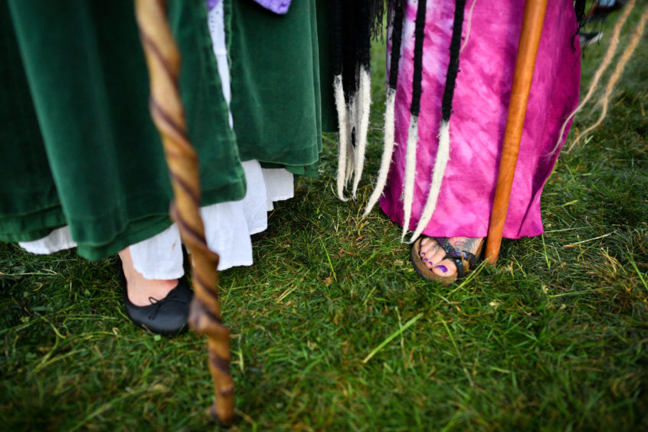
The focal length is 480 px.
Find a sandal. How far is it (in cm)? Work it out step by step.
Pixel: (450, 254)
Opposite edges: (412, 260), (476, 260)
Span in pixels = 476 - 412 = 64 px
Physical span: about 9.8 cm
Distance from the camera = focal length * physical span / span in pixels = 480 * 9.8 / 64 = 73.5 cm
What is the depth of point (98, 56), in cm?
49.8
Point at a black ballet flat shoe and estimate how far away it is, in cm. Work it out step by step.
Pixel: (161, 309)
Opposite edges: (124, 302), (188, 314)
Span in pixels = sqrt((188 - 124)^2 + (314 - 302)^2) = 65 px
Physical span: about 8.8 cm
Distance from the camera = focal length * physical span / span in pixels = 480 * 8.8 / 65 = 65.0 cm
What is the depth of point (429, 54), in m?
0.65
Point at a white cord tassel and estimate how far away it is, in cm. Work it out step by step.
Pixel: (362, 124)
Opposite edges: (355, 196), (367, 69)
Span in pixels = sqrt((367 - 355)^2 + (196 - 69)^2) = 128 px
Physical span: about 19.2 cm
Distance from the camera = focal length * physical span / span in pixels = 480 * 19.2 / 128 = 72.0 cm
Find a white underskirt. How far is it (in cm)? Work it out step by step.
Pixel: (216, 227)
Opposite edges: (27, 250), (292, 195)
Span in pixels = sqrt((292 - 27)^2 + (250 - 195)^2) = 271 px
Physical span: about 36.2 cm
Distance from the camera = focal length * physical span / span in pixels = 480 * 36.2 / 271 = 64.1 cm
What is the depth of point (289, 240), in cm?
80.6
